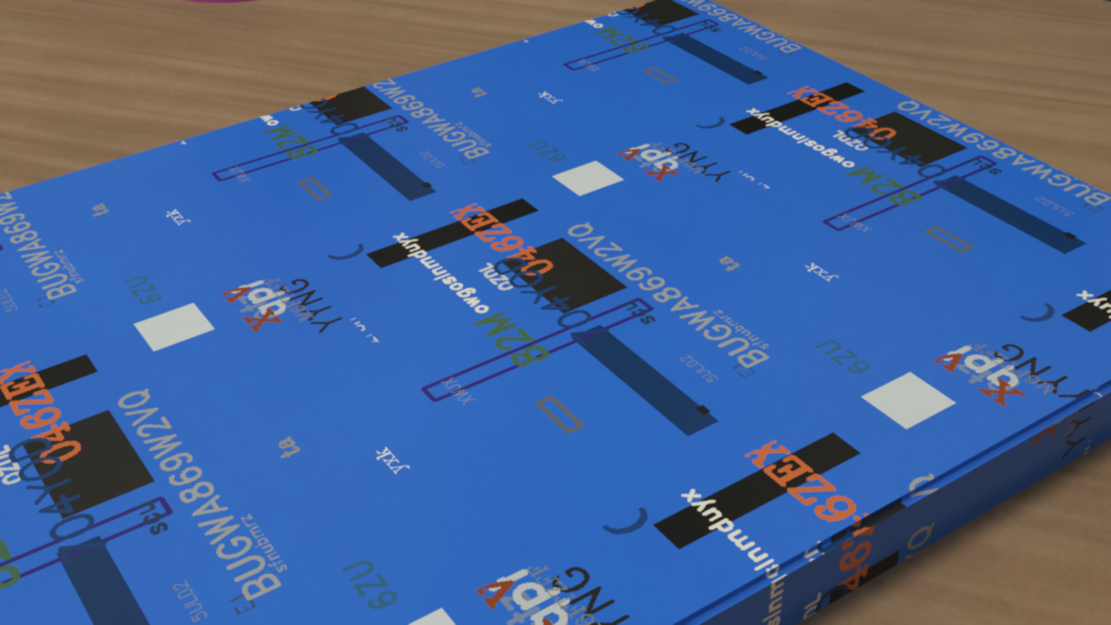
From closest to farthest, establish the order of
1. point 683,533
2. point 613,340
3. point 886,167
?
1. point 683,533
2. point 613,340
3. point 886,167

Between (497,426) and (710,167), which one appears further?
(710,167)

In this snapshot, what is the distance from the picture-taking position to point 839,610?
0.164 m

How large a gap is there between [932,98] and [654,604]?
6.30 inches

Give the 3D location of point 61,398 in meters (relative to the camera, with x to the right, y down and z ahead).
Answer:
(-0.067, 0.012, 0.183)

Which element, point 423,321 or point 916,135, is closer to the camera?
point 423,321

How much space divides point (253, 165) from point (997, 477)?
0.440 feet

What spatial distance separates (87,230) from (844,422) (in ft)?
0.409

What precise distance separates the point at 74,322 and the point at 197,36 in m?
0.129

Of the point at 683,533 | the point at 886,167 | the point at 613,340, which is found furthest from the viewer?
the point at 886,167

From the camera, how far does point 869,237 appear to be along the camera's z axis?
0.695 ft

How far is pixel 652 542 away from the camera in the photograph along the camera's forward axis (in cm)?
15.8

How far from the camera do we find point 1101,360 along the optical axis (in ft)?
0.607

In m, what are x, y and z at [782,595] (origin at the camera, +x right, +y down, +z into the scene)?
(0.026, 0.033, 0.157)

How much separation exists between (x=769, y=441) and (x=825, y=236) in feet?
0.168

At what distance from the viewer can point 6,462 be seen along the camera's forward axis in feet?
0.566

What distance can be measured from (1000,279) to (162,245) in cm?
13.0

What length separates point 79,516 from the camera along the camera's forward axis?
16.4 cm

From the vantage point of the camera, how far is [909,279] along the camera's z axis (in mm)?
202

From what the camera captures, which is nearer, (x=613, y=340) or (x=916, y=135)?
(x=613, y=340)

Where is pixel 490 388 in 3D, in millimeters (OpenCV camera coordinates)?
(-9, 10, 183)

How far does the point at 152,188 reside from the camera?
23.0 cm

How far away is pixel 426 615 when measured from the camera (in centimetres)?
15.0
